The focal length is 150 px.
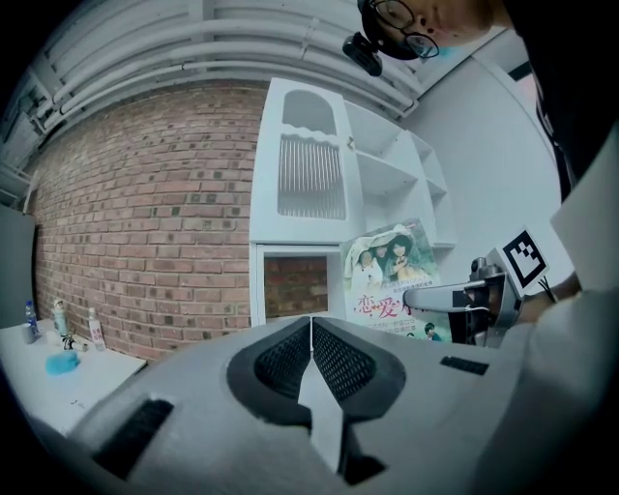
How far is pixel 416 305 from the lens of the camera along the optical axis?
153 mm

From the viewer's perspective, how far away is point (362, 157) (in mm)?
453

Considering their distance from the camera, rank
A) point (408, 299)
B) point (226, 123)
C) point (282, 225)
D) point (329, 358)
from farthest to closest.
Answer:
point (226, 123)
point (282, 225)
point (408, 299)
point (329, 358)

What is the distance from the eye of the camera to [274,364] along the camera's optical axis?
0.061 meters

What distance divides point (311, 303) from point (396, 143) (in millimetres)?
962

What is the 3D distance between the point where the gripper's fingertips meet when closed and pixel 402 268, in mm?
146

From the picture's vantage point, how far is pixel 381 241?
8.47 inches

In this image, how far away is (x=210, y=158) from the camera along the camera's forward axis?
0.554 meters

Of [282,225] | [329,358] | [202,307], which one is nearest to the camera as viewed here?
[329,358]

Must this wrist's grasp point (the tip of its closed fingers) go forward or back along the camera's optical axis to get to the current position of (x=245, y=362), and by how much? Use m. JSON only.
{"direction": "back", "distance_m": 0.063}

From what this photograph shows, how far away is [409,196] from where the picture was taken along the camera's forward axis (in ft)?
2.010

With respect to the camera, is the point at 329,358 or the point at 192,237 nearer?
the point at 329,358

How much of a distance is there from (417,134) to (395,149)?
846 mm

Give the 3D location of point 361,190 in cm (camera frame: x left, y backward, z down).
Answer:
(-14.5, -39.4, -16.0)

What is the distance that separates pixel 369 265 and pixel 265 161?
32.2cm

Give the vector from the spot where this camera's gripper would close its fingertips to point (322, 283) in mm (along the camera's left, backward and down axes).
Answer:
(-46, -554, 121)

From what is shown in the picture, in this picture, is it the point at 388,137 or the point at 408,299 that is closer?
the point at 408,299

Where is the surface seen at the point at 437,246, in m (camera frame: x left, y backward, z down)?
(-0.583, -0.548, -0.001)

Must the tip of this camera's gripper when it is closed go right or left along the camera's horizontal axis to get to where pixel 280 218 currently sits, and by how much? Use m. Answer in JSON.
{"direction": "left", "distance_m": 0.075}

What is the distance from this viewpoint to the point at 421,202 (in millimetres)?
561

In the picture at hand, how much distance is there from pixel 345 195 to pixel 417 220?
8.71 inches

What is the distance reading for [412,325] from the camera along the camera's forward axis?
15.5 cm

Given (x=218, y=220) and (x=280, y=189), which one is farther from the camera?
(x=218, y=220)

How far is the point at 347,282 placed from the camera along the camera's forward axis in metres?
0.232

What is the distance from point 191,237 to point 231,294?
289 millimetres

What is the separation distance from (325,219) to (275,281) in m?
0.377

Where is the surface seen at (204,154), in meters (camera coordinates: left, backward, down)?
(0.517, -0.546, -0.449)
